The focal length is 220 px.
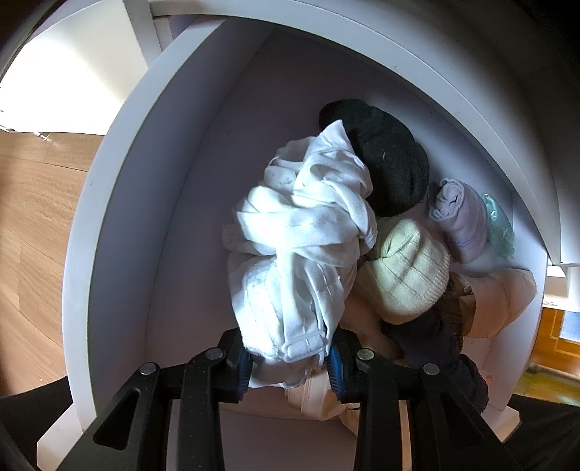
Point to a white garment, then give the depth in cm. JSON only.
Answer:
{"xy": [301, 246], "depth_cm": 9.0}

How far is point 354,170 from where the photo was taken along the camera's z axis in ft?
0.347

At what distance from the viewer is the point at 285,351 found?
8.6cm

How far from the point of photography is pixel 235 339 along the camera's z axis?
0.094 meters

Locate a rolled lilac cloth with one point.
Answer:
[459, 217]

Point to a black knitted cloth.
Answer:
(392, 159)

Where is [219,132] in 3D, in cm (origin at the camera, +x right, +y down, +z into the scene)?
(-5.0, -8.4, 13.6)

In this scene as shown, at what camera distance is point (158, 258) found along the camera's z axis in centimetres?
12.9

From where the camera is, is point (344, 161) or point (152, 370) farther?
point (344, 161)

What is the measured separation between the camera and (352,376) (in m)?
0.072

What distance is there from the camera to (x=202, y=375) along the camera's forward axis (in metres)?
0.067

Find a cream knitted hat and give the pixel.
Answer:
(410, 272)

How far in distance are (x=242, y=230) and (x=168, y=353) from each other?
0.112 m

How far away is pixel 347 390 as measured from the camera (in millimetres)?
66

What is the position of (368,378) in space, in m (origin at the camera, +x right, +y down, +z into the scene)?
(0.029, 0.047, 0.068)

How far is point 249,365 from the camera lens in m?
0.085

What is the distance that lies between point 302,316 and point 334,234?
3.6cm

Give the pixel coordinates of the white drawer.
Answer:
[120, 203]

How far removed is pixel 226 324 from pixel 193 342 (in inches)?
1.13

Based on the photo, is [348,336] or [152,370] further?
[348,336]

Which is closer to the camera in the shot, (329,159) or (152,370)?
(152,370)

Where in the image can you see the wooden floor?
[40, 225]

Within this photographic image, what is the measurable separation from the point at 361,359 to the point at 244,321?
52mm
